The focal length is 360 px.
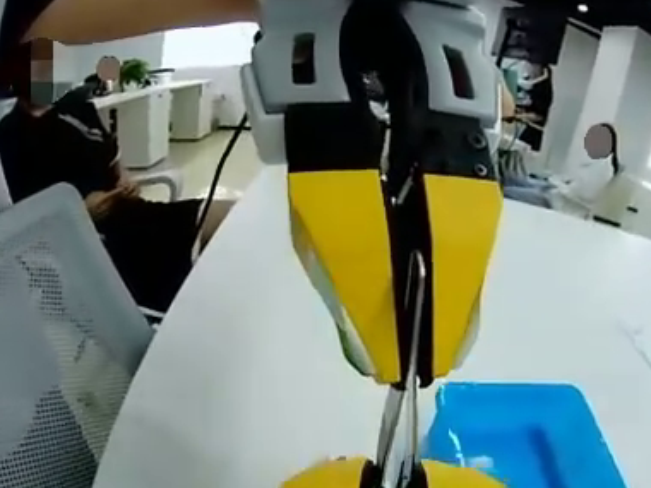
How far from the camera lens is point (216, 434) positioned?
0.225 m

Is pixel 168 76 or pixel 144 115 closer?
pixel 144 115

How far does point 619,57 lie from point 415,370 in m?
4.600

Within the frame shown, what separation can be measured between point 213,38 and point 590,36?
4562 millimetres

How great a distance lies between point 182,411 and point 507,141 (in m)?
2.366

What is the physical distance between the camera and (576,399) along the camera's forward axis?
0.674ft

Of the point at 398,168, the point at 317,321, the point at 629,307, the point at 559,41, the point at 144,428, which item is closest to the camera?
the point at 398,168

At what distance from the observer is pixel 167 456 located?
0.664 ft

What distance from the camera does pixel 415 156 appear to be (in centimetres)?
8.9

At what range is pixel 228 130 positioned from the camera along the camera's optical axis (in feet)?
14.308

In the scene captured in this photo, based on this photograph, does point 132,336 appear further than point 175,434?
Yes

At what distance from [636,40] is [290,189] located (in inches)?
179.36

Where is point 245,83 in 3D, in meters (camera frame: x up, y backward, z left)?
(0.048, -0.099, 0.025)

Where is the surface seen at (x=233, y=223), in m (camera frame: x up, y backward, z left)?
(0.032, -0.516, 0.134)

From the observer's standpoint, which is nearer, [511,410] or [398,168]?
[398,168]

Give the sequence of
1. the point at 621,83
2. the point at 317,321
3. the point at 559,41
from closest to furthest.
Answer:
the point at 317,321, the point at 559,41, the point at 621,83

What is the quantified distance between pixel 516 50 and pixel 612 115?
244.2 centimetres

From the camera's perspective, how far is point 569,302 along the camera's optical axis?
41.8cm

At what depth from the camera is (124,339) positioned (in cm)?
28.5

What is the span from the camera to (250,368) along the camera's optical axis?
284 mm

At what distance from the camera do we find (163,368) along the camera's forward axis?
0.890 feet

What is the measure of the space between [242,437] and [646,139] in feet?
15.647

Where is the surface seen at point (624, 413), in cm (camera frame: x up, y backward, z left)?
(-16.4, -24.0, -29.5)
